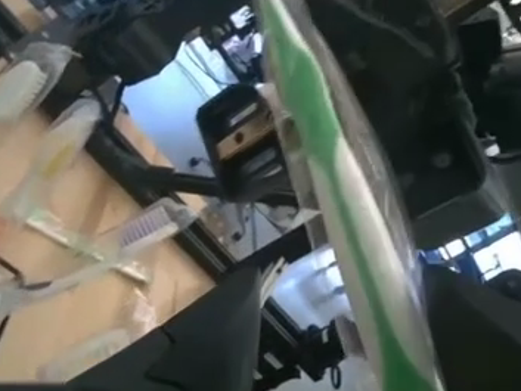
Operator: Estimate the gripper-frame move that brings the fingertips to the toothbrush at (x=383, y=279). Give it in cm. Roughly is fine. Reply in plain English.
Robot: 1 centimetre right, 1 centimetre up and 1 centimetre back in the hand's frame.
